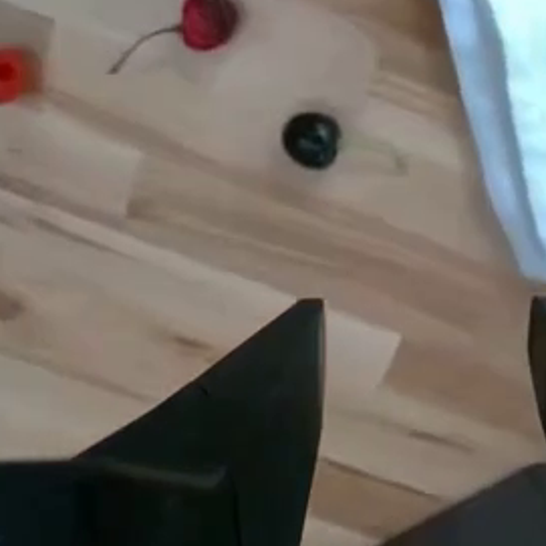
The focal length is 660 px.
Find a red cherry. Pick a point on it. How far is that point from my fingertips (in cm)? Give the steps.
Where the fingertips would meet: pixel (437, 323), depth ≈ 10.9 cm
Red cherry: pixel (210, 11), depth ≈ 25.8 cm
Forward = object depth - fingertip depth = 25.8 - 10.9 = 14.9 cm
Right of the fingertips ≈ -7.5 cm
Down from the fingertips ≈ -9.8 cm
Distance = √(forward² + right² + down²) = √(14.9² + (-7.5)² + (-9.8)²) = 19.3 cm
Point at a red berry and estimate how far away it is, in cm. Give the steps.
Position in the image: (1, 71)
Opposite edges: (2, 47), (2, 103)
Span in the image = 103 - 47 = 56 px
Physical span ≈ 2.4 cm
Distance = focal length · physical span / span in the image = 660 · 2.4 / 56 = 28.3 cm
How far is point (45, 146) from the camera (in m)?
0.301
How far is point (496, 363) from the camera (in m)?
0.324
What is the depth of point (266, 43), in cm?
27.6
